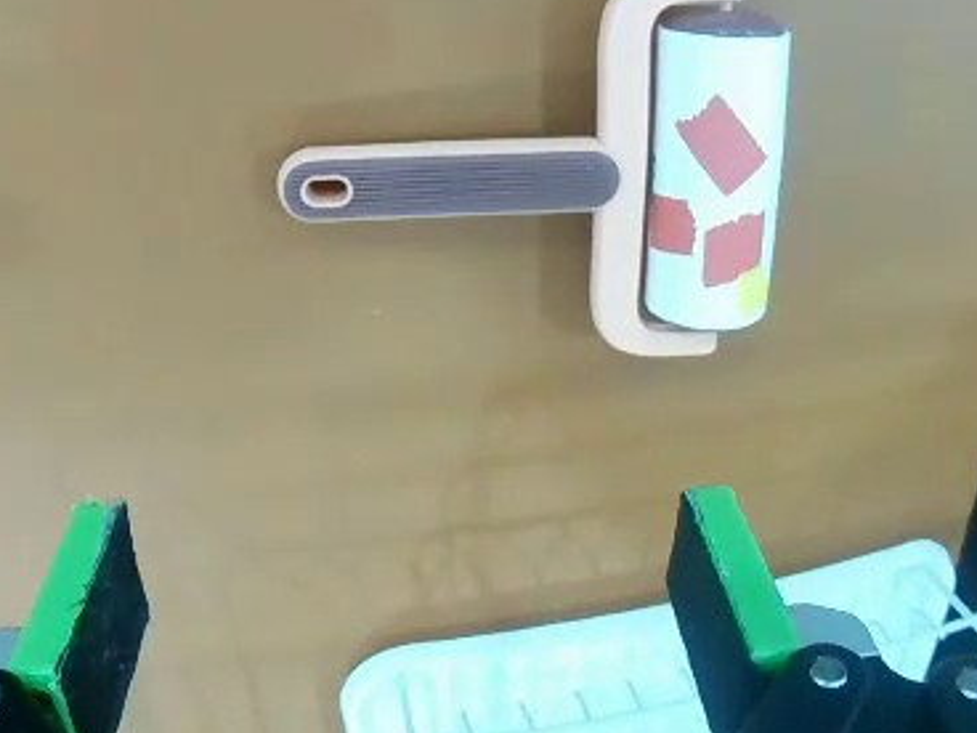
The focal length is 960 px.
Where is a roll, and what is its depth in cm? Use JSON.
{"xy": [720, 62], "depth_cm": 29.8}
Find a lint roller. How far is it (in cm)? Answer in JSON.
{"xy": [678, 171], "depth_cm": 31.3}
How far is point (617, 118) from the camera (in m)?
0.320
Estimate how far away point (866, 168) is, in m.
0.352
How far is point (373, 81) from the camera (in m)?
0.323
